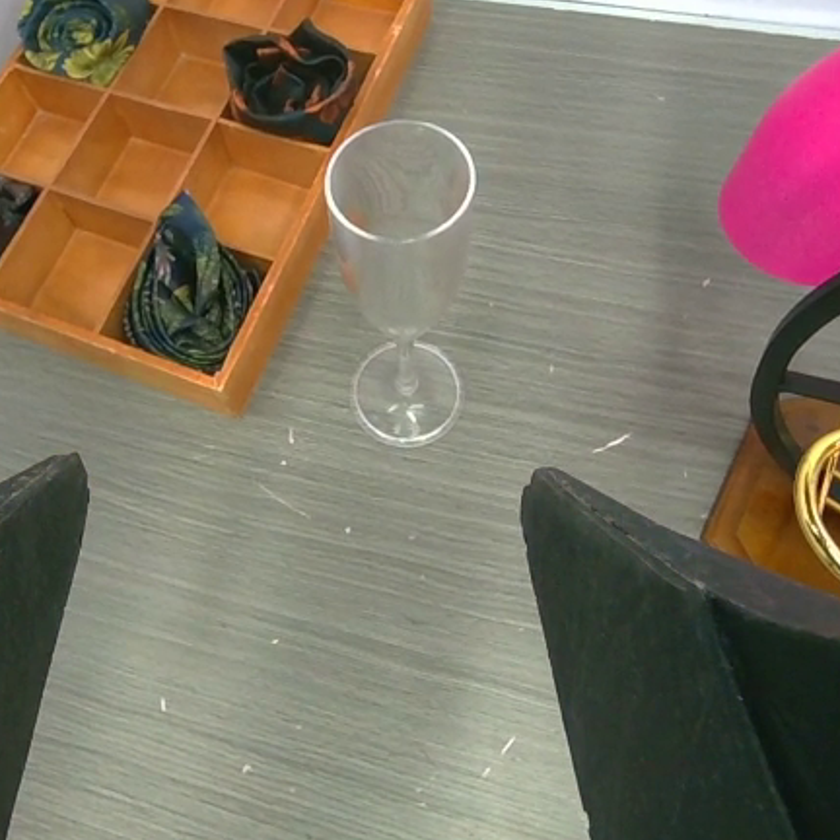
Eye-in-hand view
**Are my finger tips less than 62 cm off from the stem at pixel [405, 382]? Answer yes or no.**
Yes.

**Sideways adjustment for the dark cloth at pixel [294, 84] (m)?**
0.012 m left.

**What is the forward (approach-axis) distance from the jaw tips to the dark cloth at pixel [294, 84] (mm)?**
383 mm.

